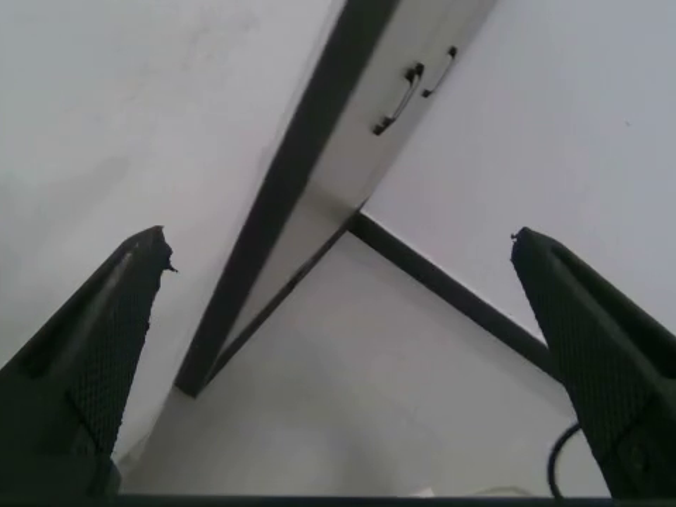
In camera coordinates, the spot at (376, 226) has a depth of 1.29 meters.
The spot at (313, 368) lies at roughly 1.00 meters from the camera.
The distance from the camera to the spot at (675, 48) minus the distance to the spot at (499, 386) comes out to -0.36 meters.
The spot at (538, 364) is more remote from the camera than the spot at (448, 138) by 0.19 meters.
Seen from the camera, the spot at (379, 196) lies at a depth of 1.25 meters.
